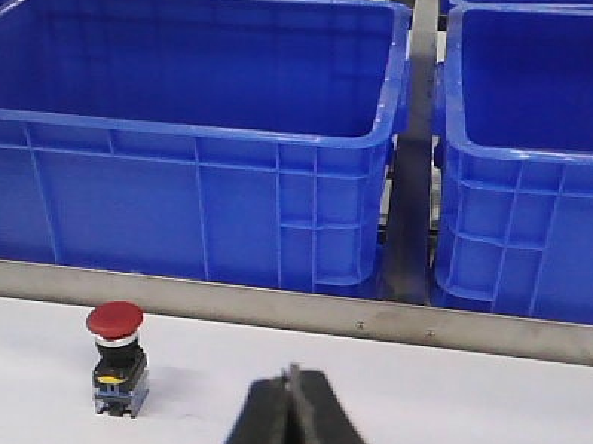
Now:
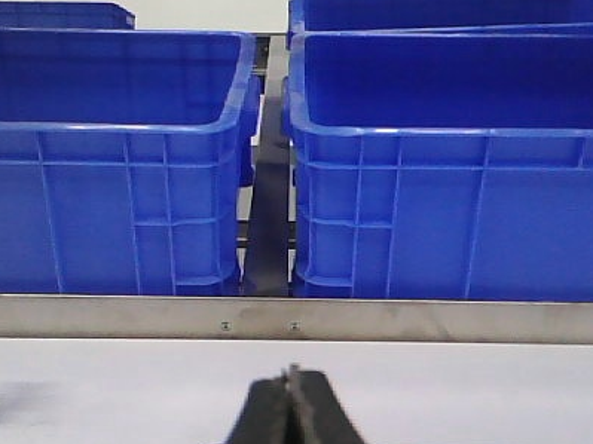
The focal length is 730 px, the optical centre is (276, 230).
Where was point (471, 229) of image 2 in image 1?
out of view
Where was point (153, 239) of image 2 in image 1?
[297, 239]
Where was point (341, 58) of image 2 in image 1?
[500, 35]
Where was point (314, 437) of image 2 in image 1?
on the gripper
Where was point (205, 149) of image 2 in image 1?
[355, 160]
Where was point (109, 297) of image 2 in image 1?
[251, 288]
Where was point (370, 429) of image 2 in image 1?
out of view
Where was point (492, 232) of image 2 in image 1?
out of view
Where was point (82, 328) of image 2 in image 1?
[224, 313]
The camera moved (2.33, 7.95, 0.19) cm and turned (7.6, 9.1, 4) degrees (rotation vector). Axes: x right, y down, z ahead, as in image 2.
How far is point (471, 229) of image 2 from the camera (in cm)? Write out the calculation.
Same point in image 1: out of view, so can't triangulate
Depth ≈ 56.0 cm
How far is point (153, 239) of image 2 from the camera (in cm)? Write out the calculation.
Same point in image 1: (297, 239)
Lens distortion: small
With the camera's turn undone = (297, 239) rotated by (-7.6, -9.1, -4) degrees = (184, 340)
Shift in y = 340 − 239 = 101 px
Pixels from centre = 340 − 230 = 110 px
Depth = (focal length × move down − pixels from centre × move ahead) / shift = (730 × 7.95 − 110 × 0.19) / 101 = (5803.5 − 20.9) / 101 = 5782.6 / 101 = 57.3 cm
